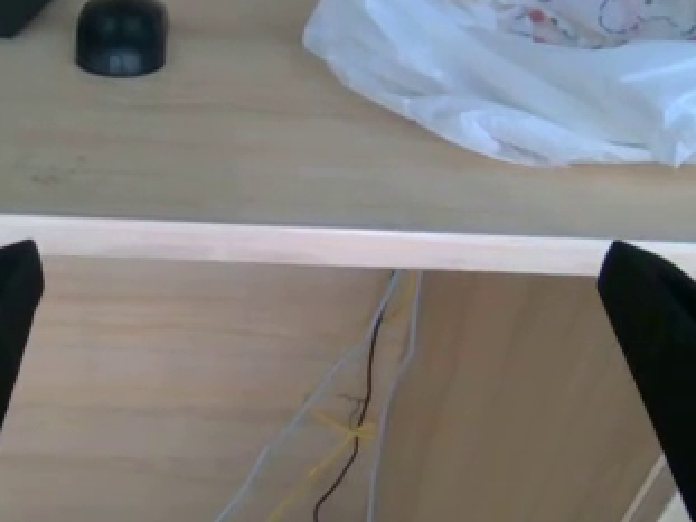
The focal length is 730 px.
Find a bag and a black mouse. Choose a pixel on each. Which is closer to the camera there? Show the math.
Bag: pixel (553, 14), depth ≈ 54.6 cm
Black mouse: pixel (121, 41), depth ≈ 42.0 cm
Compare the depths: 42.0 < 54.6
Closer to the camera: black mouse
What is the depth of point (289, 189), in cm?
32.8
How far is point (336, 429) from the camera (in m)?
1.095
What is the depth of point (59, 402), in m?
1.065
